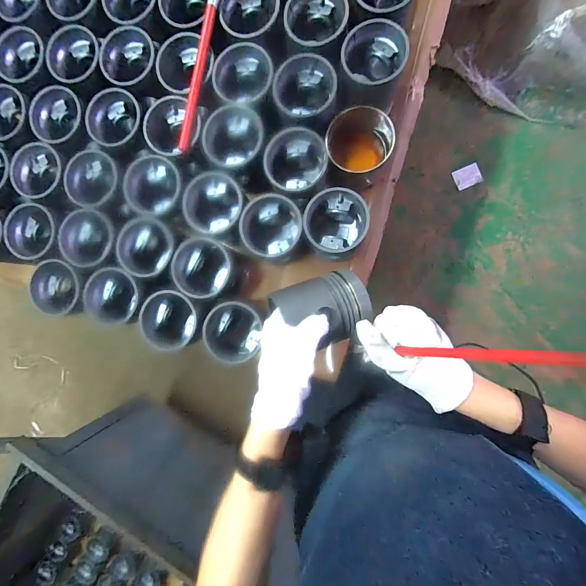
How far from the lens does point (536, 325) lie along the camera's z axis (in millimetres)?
1217

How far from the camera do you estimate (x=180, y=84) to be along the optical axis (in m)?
0.461

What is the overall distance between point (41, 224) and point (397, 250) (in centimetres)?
123.8

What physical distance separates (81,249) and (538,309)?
1.634 meters

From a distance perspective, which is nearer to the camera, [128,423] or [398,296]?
[128,423]

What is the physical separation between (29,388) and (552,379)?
2602 millimetres

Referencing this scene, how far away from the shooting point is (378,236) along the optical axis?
0.490 m

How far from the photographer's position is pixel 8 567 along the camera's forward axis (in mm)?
953

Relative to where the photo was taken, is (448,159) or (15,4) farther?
(448,159)

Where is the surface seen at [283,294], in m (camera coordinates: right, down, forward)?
(-0.012, 0.002, 0.353)

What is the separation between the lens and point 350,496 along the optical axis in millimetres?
267

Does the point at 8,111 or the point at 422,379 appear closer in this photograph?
the point at 422,379

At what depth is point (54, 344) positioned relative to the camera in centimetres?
157.0

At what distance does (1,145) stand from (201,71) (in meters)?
0.372

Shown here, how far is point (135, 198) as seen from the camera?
0.452 m

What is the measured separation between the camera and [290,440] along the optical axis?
1.031 feet

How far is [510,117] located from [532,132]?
12.3 cm

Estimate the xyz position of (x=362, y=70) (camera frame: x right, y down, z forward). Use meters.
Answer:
(0.109, -0.347, 0.435)

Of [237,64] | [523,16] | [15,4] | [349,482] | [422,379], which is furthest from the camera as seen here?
[523,16]

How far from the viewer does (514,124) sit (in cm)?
117.5

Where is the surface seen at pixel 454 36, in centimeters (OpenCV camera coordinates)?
(73.7, -116.9, 126.9)

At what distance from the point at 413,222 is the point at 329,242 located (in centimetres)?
102.8

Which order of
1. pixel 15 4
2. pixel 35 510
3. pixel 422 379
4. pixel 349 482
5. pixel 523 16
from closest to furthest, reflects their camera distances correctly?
1. pixel 349 482
2. pixel 422 379
3. pixel 15 4
4. pixel 35 510
5. pixel 523 16
